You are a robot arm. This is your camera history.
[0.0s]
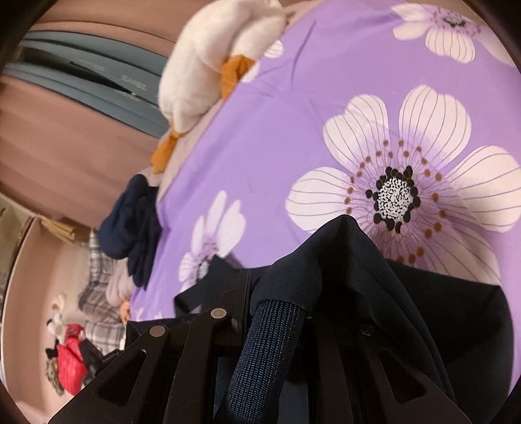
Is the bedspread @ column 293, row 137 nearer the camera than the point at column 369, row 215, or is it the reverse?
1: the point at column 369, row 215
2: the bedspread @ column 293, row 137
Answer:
1
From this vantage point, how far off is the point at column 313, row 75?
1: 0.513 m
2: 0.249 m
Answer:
2
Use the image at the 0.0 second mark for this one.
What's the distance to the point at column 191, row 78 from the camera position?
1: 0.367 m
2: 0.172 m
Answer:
1
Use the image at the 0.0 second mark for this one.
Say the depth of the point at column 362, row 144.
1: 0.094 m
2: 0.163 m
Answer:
2
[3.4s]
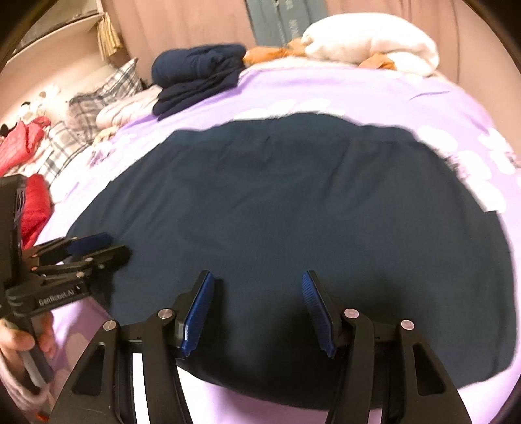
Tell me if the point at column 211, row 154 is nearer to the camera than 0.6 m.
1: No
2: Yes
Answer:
2
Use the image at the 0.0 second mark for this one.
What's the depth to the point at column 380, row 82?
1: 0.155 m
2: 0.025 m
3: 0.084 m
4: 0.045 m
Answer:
1
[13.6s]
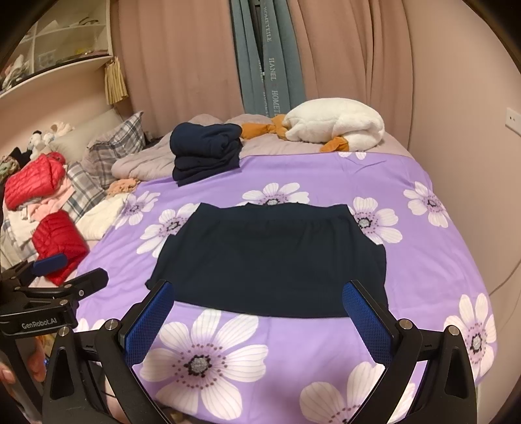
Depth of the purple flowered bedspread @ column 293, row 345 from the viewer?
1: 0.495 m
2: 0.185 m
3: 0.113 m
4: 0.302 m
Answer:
4
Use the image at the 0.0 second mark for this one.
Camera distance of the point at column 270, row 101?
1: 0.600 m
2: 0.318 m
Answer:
2
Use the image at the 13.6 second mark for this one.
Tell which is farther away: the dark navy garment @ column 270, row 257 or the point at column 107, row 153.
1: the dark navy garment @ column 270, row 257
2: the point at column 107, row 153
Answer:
2
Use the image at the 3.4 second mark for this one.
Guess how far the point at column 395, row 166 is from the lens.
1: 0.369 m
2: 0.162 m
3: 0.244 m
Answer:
2
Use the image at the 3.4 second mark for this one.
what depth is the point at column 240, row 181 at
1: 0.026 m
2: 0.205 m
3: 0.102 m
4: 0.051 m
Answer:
2
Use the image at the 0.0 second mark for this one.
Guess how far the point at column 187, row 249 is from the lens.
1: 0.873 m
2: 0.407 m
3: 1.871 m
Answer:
2
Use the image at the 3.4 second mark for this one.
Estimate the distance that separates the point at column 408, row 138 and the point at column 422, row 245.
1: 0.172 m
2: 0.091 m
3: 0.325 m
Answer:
1
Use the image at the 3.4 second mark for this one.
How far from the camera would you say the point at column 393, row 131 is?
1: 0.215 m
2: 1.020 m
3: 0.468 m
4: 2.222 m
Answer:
1
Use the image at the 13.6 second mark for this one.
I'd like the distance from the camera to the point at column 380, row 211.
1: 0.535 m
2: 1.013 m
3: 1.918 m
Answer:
1
